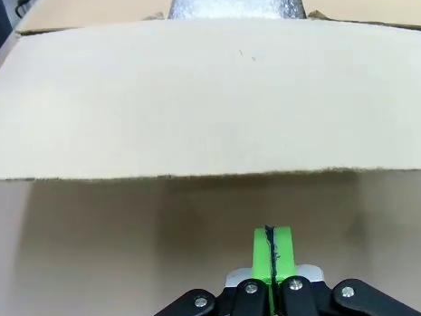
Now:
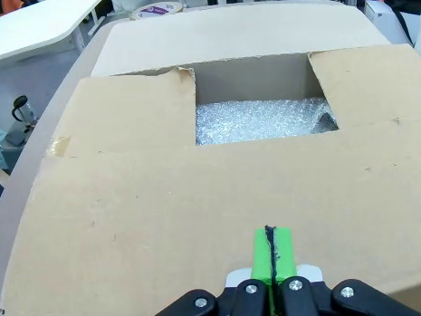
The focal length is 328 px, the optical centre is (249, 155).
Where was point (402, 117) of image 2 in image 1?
out of view
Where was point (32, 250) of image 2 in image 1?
[50, 2]
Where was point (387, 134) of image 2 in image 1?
out of view
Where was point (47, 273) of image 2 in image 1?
[60, 9]
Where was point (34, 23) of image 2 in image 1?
out of view
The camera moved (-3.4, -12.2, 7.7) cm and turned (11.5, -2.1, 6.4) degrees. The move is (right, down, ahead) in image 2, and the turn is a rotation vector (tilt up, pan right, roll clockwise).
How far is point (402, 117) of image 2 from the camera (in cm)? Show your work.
Match in image 1: out of view, so can't triangulate
Estimated depth ≈ 24.0 cm
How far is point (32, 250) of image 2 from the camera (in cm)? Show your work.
Match in image 1: (50, 2)
Lens distortion: too large to triangulate
Estimated depth ≈ 16.6 cm
